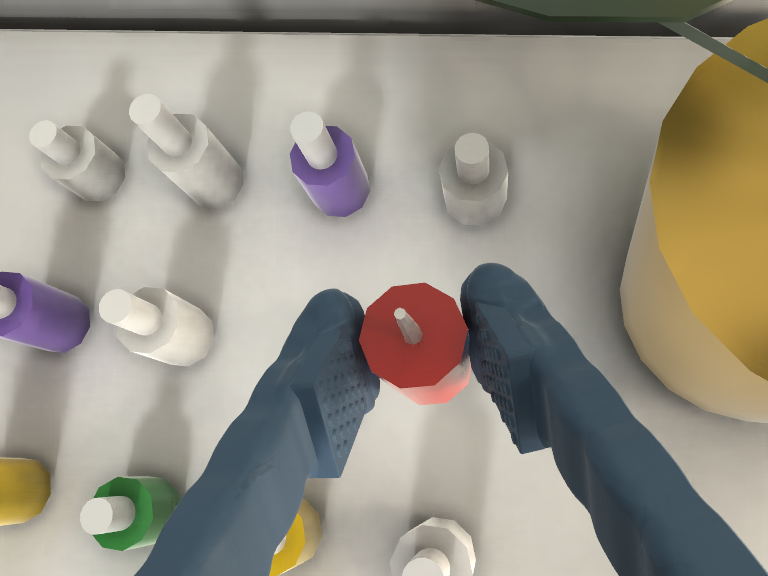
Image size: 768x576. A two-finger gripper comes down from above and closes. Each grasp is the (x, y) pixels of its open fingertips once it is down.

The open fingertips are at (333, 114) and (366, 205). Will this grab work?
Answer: Yes

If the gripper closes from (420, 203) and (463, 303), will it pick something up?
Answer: No

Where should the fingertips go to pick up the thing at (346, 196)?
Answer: [[276, 196], [382, 138]]

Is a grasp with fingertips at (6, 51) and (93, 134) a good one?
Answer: No

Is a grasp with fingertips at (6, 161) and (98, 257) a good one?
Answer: No

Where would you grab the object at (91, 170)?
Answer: [[53, 209], [123, 126]]

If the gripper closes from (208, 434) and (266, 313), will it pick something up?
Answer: No

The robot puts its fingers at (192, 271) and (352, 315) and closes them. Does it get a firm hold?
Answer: No

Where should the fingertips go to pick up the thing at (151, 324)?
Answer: [[153, 399], [166, 253]]

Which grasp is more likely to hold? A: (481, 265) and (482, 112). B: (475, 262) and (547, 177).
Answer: A

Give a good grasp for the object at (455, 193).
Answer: [[413, 192], [537, 181]]

